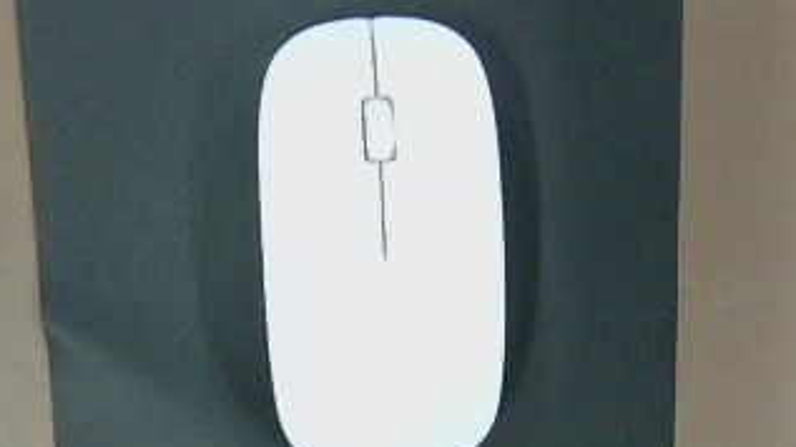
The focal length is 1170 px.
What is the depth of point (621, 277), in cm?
30.5
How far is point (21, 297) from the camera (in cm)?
30.3
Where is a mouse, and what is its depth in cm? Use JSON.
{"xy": [377, 129], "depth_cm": 28.6}
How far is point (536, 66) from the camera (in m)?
0.295
